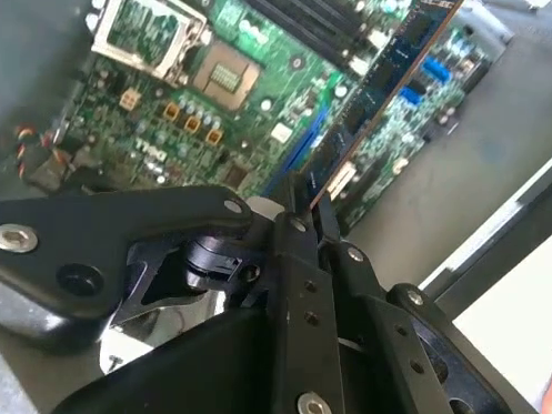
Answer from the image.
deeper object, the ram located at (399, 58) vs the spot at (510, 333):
the spot at (510, 333)
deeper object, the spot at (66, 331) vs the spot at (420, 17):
the spot at (420, 17)
